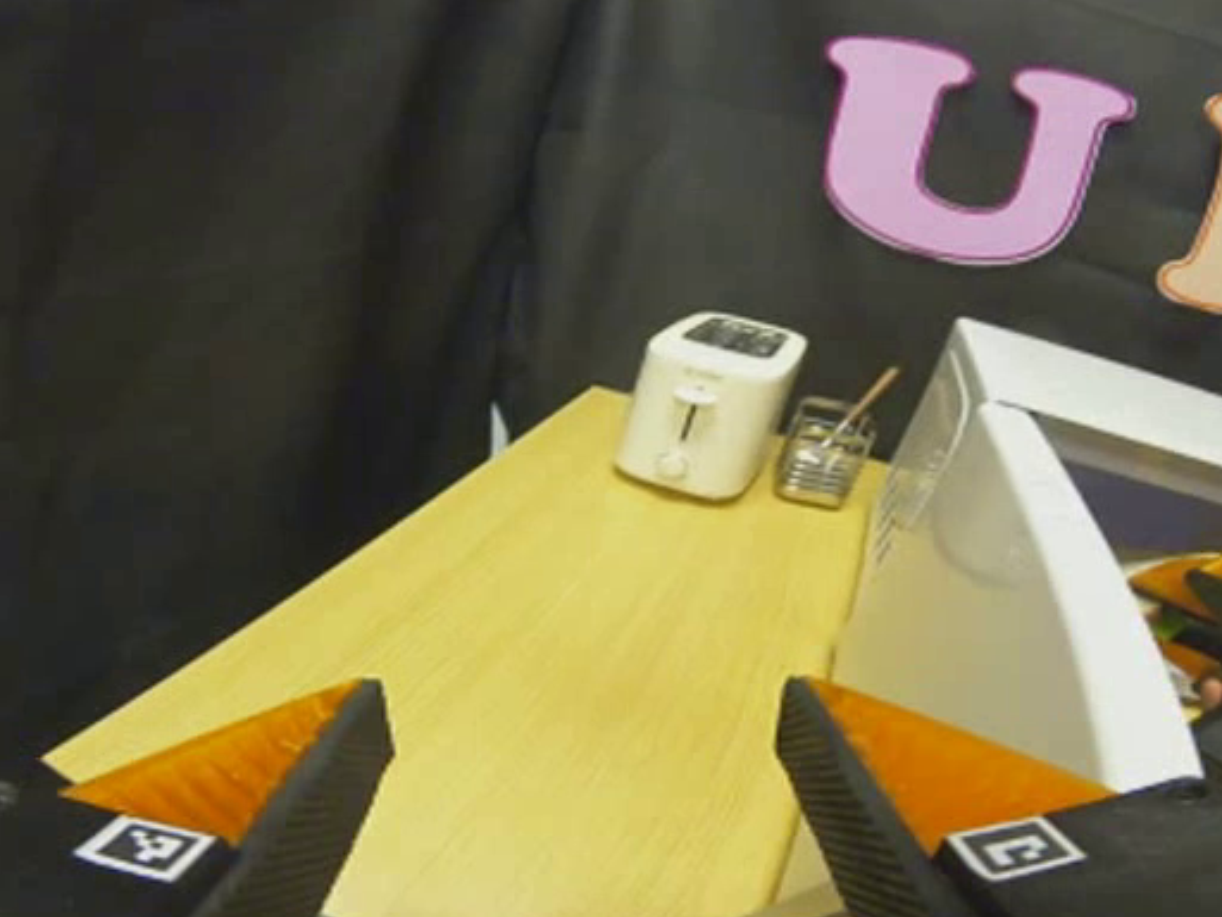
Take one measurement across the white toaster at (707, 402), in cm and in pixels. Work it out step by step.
True size ≈ 13.0 cm
Edge pixels: (637, 379), (777, 426)
Size in pixels = sqrt((777 - 637)^2 + (426 - 379)^2) = 148 px
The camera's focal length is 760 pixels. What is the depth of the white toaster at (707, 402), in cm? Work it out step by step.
Depth = focal length * true size / size in pixels = 760 * 13.0 / 148 = 66.8 cm
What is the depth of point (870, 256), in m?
0.76
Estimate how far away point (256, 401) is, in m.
0.61
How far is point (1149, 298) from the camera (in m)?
0.63
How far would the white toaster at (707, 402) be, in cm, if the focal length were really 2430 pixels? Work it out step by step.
Depth = focal length * true size / size in pixels = 2430 * 13.0 / 148 = 213.4 cm
